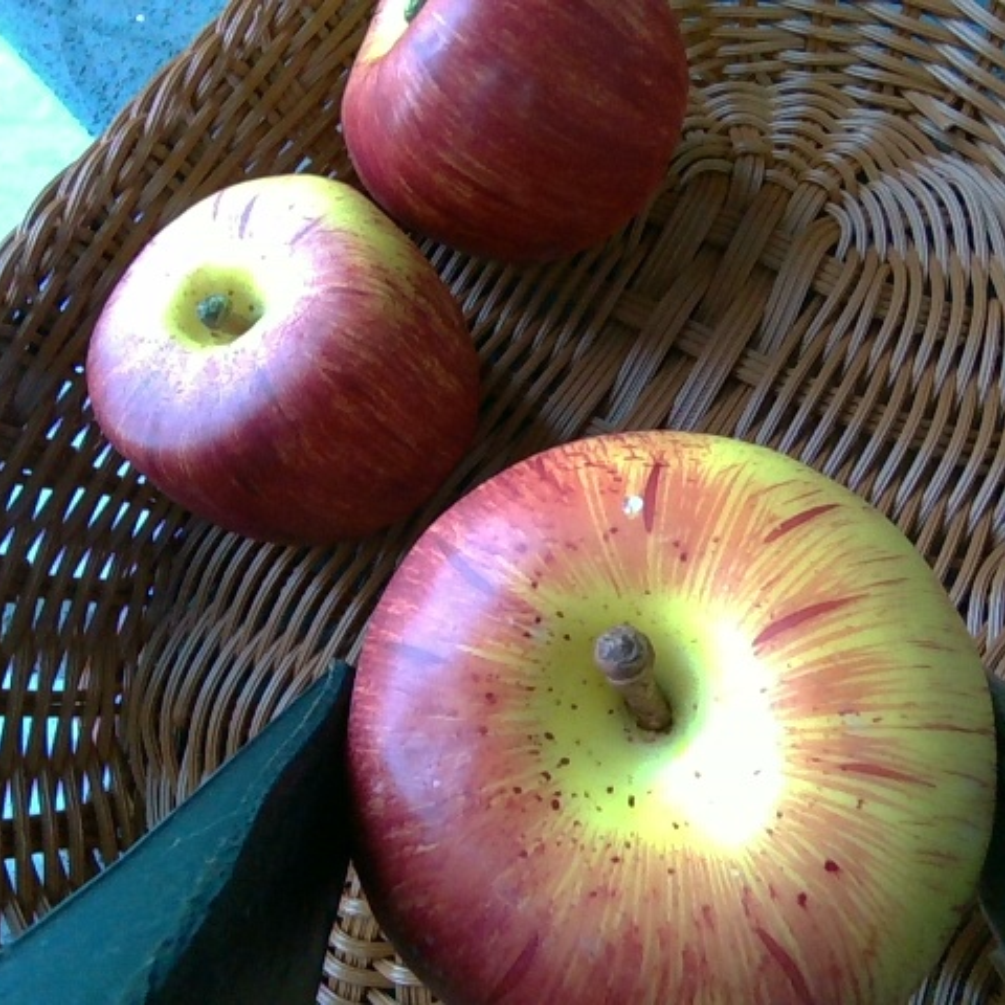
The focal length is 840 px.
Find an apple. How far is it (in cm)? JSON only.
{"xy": [773, 842], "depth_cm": 7.2}
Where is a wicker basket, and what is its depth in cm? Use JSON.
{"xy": [932, 266], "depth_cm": 20.0}
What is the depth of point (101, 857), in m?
0.173
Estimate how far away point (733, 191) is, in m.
0.215
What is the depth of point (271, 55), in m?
0.192
